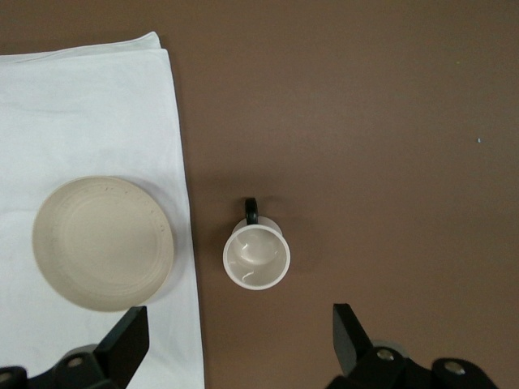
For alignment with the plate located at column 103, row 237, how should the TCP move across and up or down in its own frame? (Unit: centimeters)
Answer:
left by 24.7 cm, then down by 4.9 cm
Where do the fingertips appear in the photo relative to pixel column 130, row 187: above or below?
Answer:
below
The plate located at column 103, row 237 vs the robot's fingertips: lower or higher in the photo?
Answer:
higher
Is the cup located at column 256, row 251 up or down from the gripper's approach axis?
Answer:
down
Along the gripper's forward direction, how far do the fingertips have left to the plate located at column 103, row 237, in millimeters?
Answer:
351 mm
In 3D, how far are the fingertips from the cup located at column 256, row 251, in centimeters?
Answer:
36.4 cm
